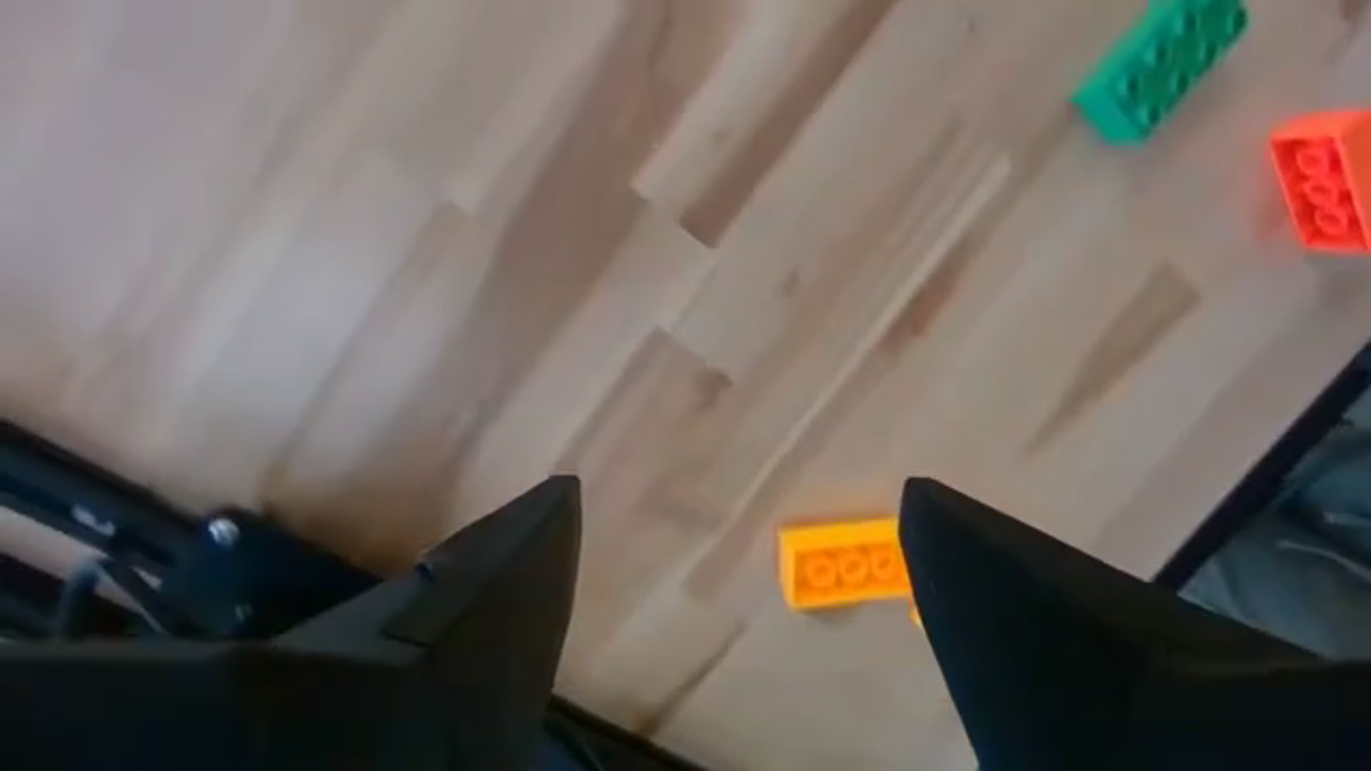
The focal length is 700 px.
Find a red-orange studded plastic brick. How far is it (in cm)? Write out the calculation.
Pixel: (1320, 142)
Endpoints: (1320, 114), (1320, 249)
Size in the image = 249 - 114 = 135 px
Real size ~ 6.5 cm
Depth = focal length * real size / size in the image = 700 * 6.5 / 135 = 33.7 cm
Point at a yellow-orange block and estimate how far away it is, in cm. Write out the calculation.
Pixel: (840, 557)
Endpoints: (839, 524), (848, 603)
Size in the image = sqrt((848 - 839)**2 + (603 - 524)**2) = 80 px
Real size ~ 3.8 cm
Depth = focal length * real size / size in the image = 700 * 3.8 / 80 = 33.2 cm
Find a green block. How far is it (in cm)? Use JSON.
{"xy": [1187, 31], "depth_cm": 28.4}
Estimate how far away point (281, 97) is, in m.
0.26
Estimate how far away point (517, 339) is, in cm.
29.5
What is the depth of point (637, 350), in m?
0.30
